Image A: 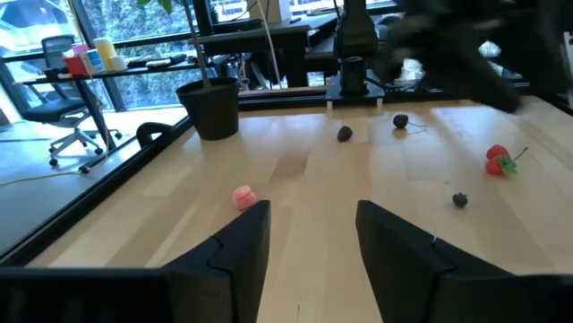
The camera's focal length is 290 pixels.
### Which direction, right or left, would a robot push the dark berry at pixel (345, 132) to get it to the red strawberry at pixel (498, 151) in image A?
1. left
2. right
2. right

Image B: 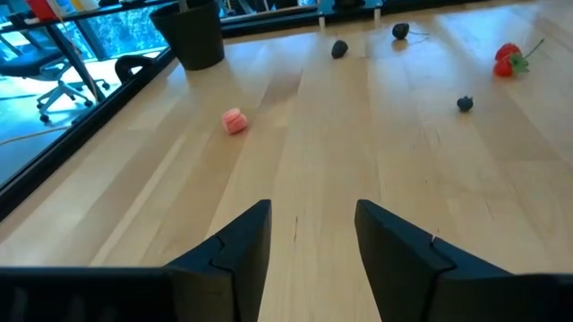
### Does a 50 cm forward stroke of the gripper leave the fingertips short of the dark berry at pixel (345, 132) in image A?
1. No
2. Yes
1. No

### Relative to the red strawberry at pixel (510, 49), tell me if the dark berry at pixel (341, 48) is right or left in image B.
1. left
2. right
1. left

